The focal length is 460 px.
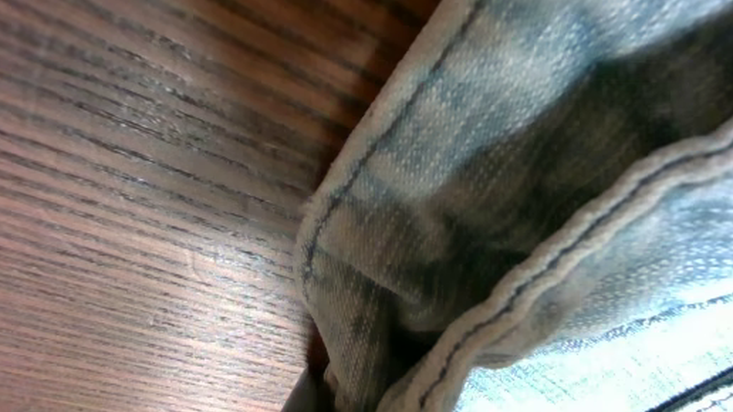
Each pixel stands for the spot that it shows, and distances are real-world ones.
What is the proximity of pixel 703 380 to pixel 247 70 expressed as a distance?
0.117 m

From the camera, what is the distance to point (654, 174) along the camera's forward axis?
0.063m

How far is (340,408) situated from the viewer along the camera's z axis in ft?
0.238

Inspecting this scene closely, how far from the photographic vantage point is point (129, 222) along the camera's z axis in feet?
0.224

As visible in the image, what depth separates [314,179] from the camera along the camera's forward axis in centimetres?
6.4

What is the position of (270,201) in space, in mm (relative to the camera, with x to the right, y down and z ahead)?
(-14, -1, 66)

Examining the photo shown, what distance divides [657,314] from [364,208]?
6.1 centimetres

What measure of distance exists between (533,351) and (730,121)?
0.051 meters

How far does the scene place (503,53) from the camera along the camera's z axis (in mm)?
54

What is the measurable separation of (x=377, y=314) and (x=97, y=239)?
0.147ft

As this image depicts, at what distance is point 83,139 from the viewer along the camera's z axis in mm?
60

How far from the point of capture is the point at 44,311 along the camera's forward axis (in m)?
0.081

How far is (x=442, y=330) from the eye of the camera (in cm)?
7.9

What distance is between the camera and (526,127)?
0.061 metres

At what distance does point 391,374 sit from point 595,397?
57 millimetres

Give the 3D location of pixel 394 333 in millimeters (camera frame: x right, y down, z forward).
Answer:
(5, 22, 78)

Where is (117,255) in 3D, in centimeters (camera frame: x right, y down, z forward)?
(-3.9, 0.8, 7.2)

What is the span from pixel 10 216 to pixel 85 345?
3.3cm
